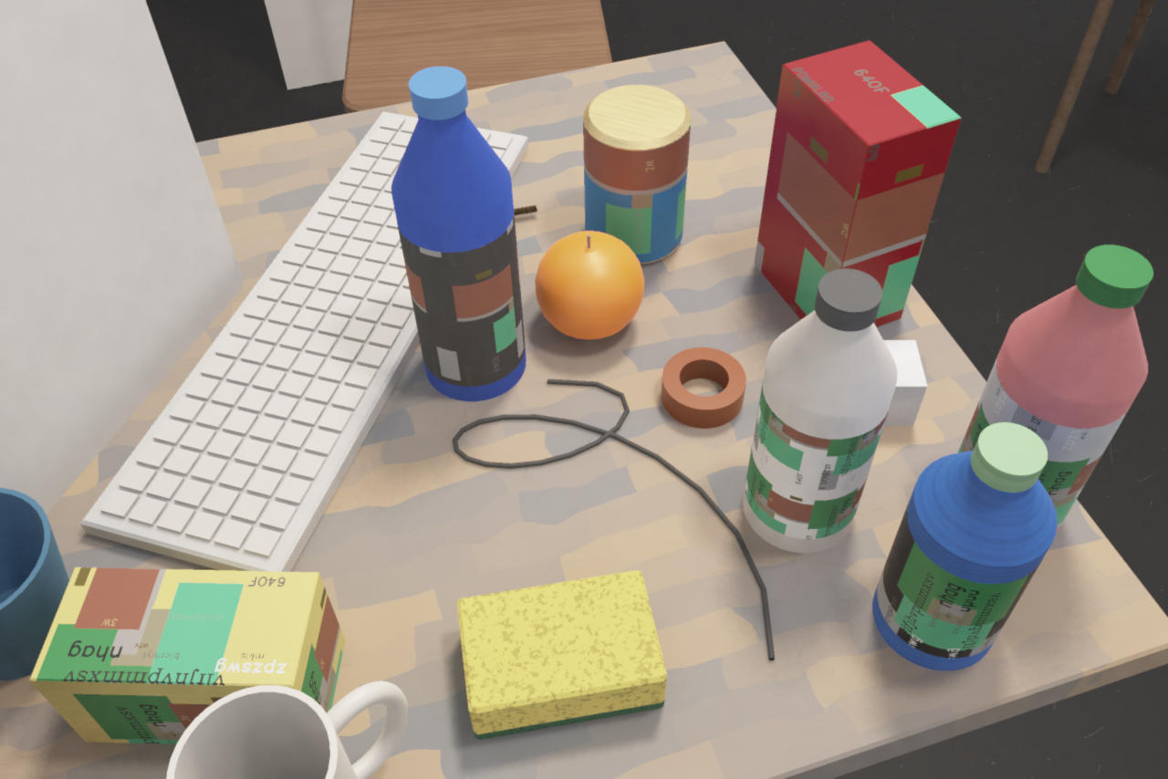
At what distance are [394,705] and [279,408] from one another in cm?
25.1

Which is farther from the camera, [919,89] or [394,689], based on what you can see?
[919,89]

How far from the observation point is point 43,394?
24.12 inches

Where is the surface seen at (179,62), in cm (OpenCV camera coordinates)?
(-99.6, -80.5, 259.4)

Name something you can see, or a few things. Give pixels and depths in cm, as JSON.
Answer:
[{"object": "bottle", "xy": [819, 418], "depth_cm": 52.5}]

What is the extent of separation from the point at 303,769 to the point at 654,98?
1.573 ft

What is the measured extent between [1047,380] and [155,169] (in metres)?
0.526

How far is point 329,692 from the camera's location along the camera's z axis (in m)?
0.552

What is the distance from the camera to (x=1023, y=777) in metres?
1.411

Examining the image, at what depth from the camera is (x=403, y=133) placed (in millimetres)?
864

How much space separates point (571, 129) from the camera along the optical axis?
89.3 cm

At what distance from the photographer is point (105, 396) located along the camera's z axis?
0.663 meters

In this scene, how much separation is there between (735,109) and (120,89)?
0.504m

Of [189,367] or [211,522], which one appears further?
[189,367]

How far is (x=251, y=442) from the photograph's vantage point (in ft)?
2.146

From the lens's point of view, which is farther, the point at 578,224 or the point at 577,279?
the point at 578,224

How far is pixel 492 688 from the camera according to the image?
1.727 feet

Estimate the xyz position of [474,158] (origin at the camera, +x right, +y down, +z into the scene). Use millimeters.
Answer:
(-60, -126, 574)
